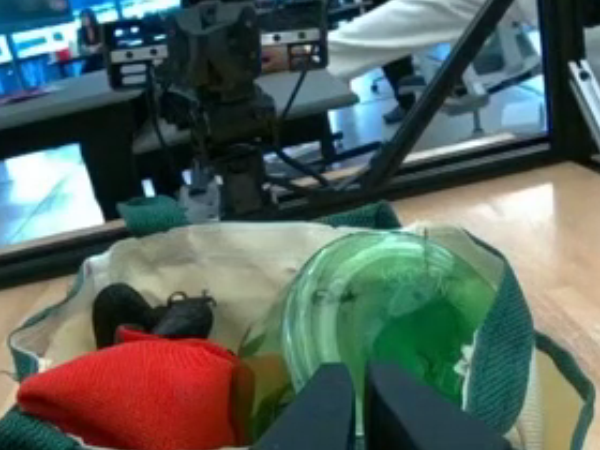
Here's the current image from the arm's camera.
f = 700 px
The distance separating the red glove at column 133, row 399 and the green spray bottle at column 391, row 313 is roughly 7.5 cm.
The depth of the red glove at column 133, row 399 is 19.0 cm.
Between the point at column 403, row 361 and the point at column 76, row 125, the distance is 98.9 cm.
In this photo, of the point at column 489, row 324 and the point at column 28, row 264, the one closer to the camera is the point at column 489, row 324.
